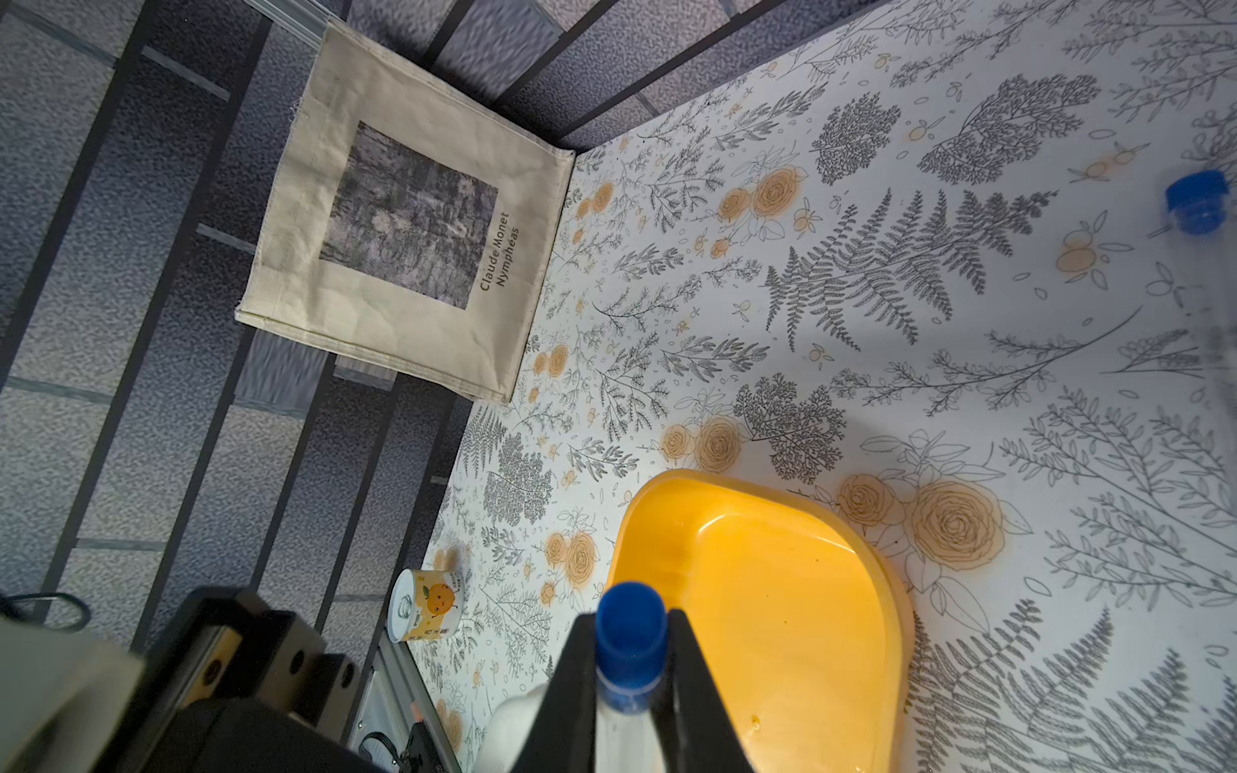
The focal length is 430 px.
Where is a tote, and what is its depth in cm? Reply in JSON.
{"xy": [401, 234], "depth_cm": 52.7}
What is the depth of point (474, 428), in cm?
64.2
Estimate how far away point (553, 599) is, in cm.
41.2
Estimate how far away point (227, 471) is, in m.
0.55
